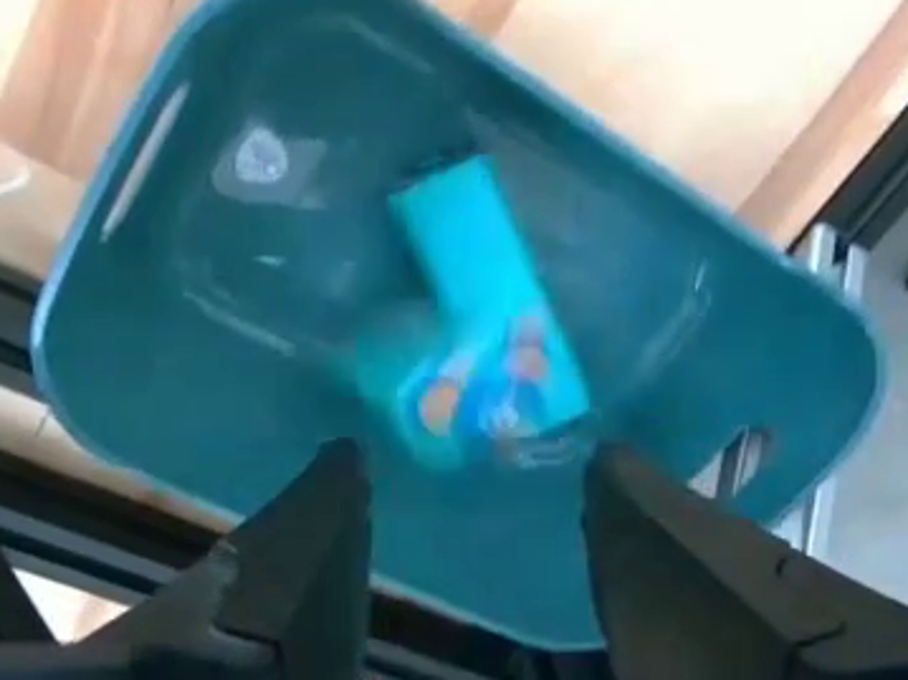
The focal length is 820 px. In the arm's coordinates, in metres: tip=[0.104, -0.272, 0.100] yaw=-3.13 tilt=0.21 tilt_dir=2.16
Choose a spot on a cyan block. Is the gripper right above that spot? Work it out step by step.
Cyan block: at (471, 286)
Where the gripper would land: (404, 222)
Offset right in the picture ≈ 0.014 m
Offset up in the picture ≈ -0.013 m
Picture right, in the arm's axes = (cos(yaw), sin(yaw)) = (cos(-3.13), sin(-3.13)) = (-1.000, -0.012)
Picture up, in the arm's axes = (-sin(yaw), cos(yaw)) = (0.012, -1.000)
Move = offset right · picture right + offset up · picture up = 0.014 · (-1.000, -0.012) + (-0.013) · (0.012, -1.000) = (-0.014, 0.013) m
Target = tip + move = (0.104, -0.272) + (-0.014, 0.013) = (0.090, -0.259) m
Length of the move = √((-0.014)² + 0.013²) = 0.019 m
Lined up (within 0.02 m)? 0.019 < 0.02, so yes
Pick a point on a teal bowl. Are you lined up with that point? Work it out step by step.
Teal bowl: at (221, 200)
Where the gripper would land: (404, 222)
Offset right in the picture ≈ -0.042 m
Offset up in the picture ≈ 0.003 m
Picture right, in the arm's axes = (cos(yaw), sin(yaw)) = (cos(-3.13), sin(-3.13)) = (-1.000, -0.012)
Picture up, in the arm's axes = (-sin(yaw), cos(yaw)) = (0.012, -1.000)
Move = offset right · picture right + offset up · picture up = -0.042 · (-1.000, -0.012) + 0.003 · (0.012, -1.000) = (0.042, -0.002) m
Target = tip + move = (0.104, -0.272) + (0.042, -0.002) = (0.146, -0.274) m
Length of the move = √(0.042² + (-0.002)²) = 0.042 m
Lined up (within 0.02 m)? 0.042 ≥ 0.02, so no
